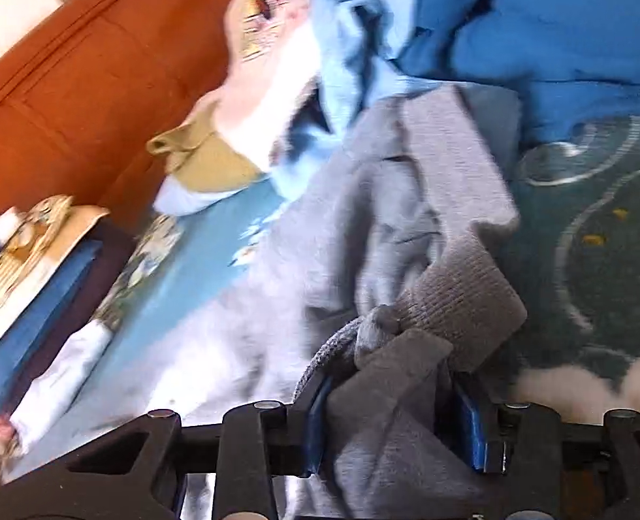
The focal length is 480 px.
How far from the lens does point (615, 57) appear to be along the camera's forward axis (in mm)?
218

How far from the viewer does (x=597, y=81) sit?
243 millimetres

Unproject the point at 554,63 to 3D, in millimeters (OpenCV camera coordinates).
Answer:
(151, -132, 277)

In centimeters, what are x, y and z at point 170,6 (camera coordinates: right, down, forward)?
(-48.3, -76.7, 130.7)

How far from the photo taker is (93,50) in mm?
1164

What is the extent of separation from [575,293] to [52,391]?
73.7cm

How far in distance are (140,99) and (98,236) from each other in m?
0.484

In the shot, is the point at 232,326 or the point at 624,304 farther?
the point at 232,326

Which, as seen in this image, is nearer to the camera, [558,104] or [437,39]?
[558,104]

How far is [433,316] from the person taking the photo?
14.2 centimetres

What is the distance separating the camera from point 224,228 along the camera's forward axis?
644 millimetres

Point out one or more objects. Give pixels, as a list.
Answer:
- grey sweatpants [404,233]

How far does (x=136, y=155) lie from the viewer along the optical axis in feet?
3.956

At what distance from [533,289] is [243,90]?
1.369 feet

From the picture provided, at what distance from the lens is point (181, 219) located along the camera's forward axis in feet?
2.883

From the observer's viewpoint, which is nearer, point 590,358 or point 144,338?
point 590,358

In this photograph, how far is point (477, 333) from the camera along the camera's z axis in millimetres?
139

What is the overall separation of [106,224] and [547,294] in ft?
3.125
